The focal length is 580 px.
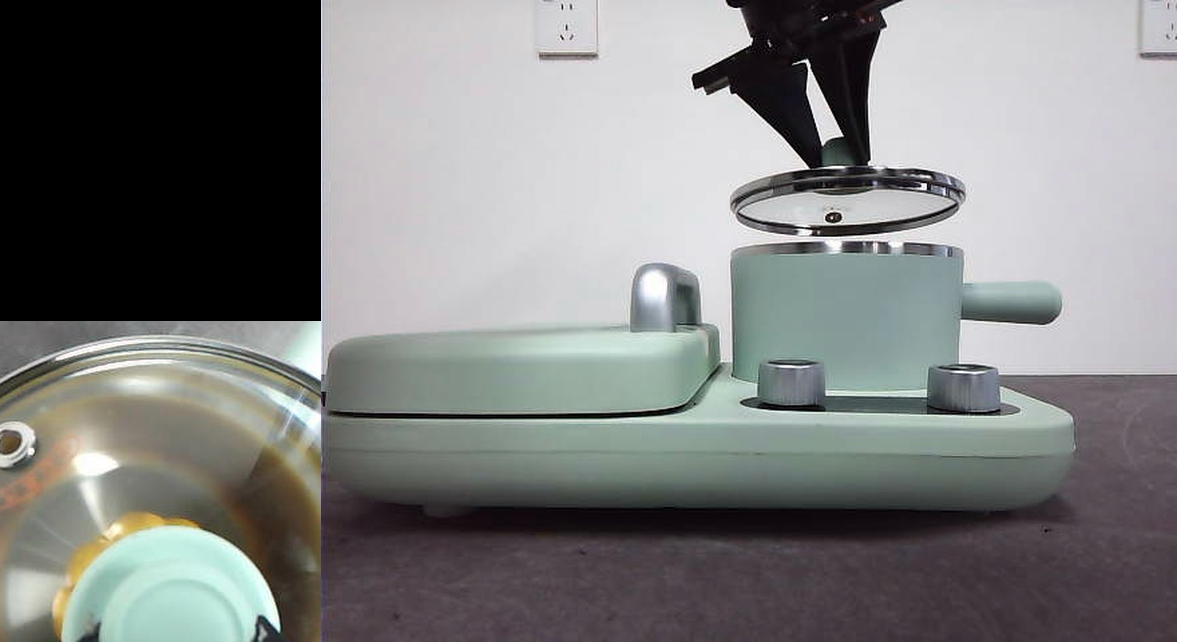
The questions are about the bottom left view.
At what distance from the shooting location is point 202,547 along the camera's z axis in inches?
4.55

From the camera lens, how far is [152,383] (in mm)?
159

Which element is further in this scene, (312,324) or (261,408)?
(312,324)

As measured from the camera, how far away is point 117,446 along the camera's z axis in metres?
0.159

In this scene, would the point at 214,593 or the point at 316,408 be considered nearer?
the point at 214,593

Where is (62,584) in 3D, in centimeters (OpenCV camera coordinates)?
(-2.6, 2.8, 15.6)

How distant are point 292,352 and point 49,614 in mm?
134

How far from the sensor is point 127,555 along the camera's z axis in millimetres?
115

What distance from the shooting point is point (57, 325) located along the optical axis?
0.339 meters

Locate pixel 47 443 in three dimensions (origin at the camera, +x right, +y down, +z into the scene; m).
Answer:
(-0.030, -0.010, 0.157)

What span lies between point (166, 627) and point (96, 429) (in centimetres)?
7.0

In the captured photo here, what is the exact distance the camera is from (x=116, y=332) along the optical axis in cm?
34.1

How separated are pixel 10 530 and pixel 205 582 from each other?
0.069 meters

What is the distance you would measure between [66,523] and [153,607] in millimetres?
59

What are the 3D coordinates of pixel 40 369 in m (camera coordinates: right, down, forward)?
(-0.032, -0.030, 0.156)

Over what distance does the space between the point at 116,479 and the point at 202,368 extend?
0.039 m

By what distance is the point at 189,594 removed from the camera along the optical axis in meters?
0.106

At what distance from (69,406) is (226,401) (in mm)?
42

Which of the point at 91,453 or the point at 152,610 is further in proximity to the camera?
the point at 91,453

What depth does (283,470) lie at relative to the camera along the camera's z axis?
0.159 m

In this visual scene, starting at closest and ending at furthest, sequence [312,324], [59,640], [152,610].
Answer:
[152,610]
[59,640]
[312,324]

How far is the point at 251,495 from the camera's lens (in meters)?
0.160

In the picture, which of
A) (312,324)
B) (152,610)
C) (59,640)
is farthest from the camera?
(312,324)
